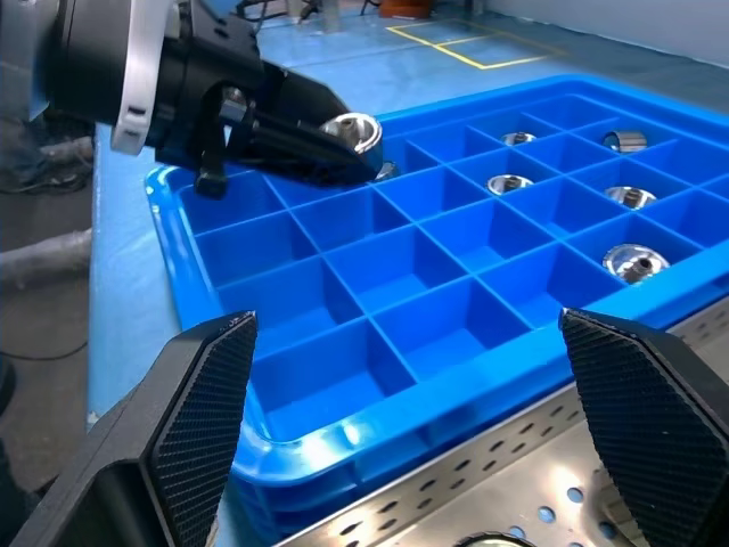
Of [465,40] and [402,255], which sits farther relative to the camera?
[465,40]

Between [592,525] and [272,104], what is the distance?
222mm

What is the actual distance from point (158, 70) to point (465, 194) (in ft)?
0.611

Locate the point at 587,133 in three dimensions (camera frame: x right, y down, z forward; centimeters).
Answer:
(16.9, -10.3, 33.0)

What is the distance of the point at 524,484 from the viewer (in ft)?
0.577

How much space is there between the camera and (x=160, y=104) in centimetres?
17.1

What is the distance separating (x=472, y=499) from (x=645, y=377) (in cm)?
12.0

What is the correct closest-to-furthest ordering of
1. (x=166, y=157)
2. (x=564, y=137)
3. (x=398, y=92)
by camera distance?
(x=166, y=157), (x=564, y=137), (x=398, y=92)

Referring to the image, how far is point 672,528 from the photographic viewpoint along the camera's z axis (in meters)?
0.067

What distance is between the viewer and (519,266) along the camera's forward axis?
0.730ft

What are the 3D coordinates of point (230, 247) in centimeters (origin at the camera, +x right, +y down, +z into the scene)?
(-7.1, -1.4, 25.1)

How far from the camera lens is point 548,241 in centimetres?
23.7

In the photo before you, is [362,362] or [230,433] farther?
[362,362]

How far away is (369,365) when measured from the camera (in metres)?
0.208

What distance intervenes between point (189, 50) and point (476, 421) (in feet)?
0.553

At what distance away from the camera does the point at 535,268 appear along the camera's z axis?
230mm

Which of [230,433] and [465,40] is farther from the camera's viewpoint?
[465,40]

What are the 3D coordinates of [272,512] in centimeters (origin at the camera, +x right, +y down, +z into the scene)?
(-2.6, 7.3, 13.7)

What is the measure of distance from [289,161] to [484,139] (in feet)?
0.569

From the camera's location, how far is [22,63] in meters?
0.142

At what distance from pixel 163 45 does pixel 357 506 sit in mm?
172

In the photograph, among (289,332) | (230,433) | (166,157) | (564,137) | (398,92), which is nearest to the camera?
(230,433)

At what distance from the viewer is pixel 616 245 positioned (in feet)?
0.794
